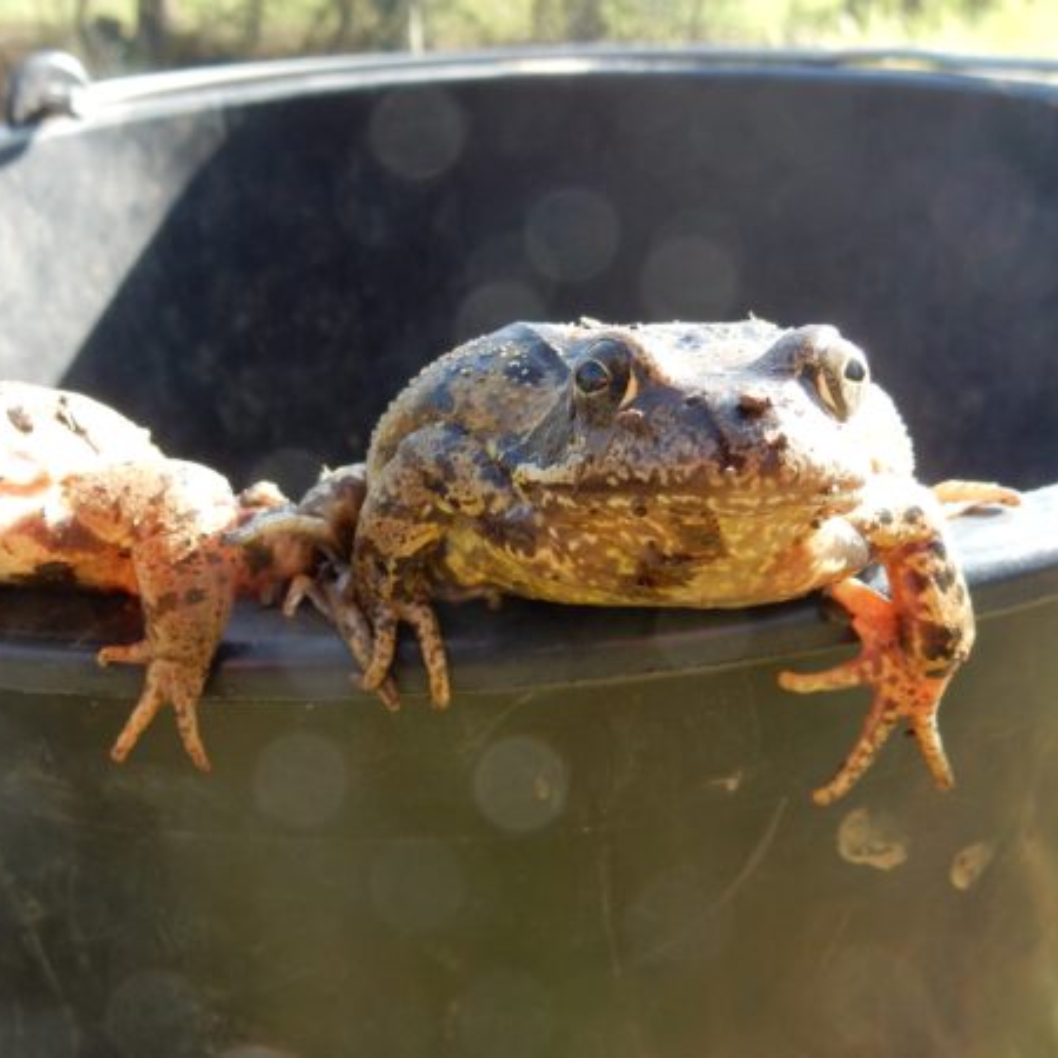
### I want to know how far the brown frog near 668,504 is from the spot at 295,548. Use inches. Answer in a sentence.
The real-world distance between the brown frog near 668,504 and the spot at 295,548 is approximately 1.8in.

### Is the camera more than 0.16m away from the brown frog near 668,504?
Yes

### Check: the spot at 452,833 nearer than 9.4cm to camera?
No

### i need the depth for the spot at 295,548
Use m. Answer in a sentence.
Measured from the camera, the spot at 295,548 is 0.241m away.

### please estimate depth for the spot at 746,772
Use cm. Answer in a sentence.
Relative to the camera, the spot at 746,772 sits at a depth of 22.9cm.

